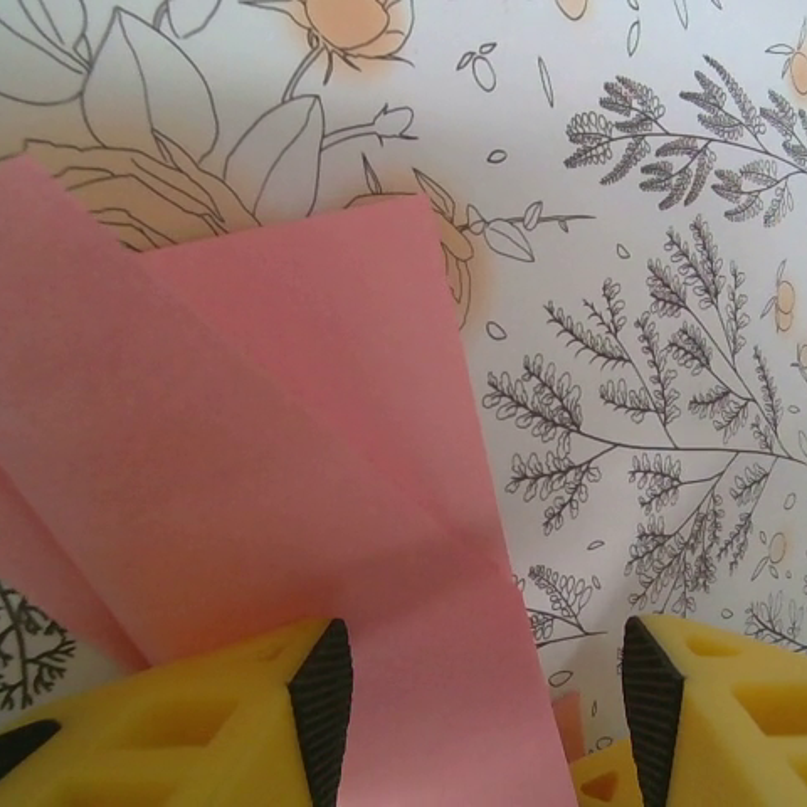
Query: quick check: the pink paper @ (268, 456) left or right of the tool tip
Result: left
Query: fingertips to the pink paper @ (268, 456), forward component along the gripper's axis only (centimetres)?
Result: 0.7 centimetres
